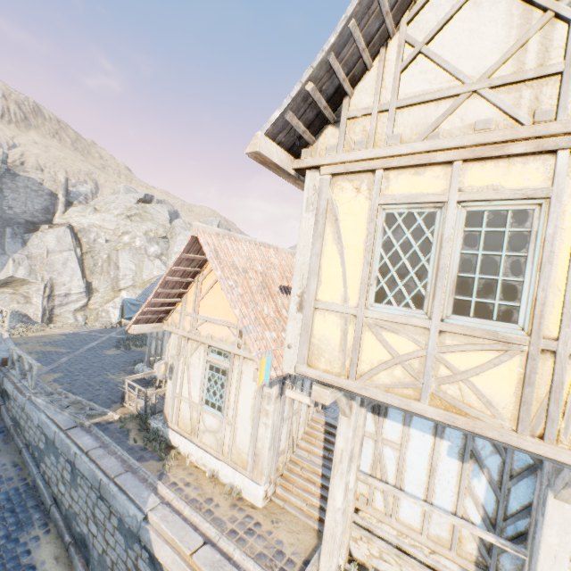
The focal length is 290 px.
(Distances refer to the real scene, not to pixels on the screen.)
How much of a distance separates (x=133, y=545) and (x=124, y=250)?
1371 inches

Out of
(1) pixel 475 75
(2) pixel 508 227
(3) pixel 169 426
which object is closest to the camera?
(2) pixel 508 227

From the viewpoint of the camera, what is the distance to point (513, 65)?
2.94 m

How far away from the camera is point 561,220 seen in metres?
2.71

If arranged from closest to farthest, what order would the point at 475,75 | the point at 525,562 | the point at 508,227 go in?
the point at 508,227, the point at 475,75, the point at 525,562

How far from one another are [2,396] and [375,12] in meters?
17.2

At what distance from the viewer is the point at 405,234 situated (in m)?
3.47

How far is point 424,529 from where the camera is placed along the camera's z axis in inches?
198

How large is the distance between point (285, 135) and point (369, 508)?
679 centimetres

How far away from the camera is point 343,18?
314 centimetres

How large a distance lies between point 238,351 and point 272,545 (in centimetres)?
395

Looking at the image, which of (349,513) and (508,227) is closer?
(508,227)

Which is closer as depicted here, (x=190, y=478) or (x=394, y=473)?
(x=394, y=473)

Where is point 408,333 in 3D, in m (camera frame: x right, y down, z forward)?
(1.45, 0.57, 3.38)

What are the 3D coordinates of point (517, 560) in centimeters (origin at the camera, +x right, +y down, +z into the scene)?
(354, 421, 436)

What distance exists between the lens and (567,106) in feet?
8.71

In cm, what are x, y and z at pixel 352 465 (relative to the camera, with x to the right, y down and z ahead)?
(126, 337, 535)

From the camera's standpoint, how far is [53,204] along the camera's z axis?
35.5m

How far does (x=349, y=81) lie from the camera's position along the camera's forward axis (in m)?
3.76

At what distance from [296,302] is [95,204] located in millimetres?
44136

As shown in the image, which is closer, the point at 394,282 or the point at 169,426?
the point at 394,282

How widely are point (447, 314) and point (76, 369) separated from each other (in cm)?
1555

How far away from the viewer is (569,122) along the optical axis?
2631 mm
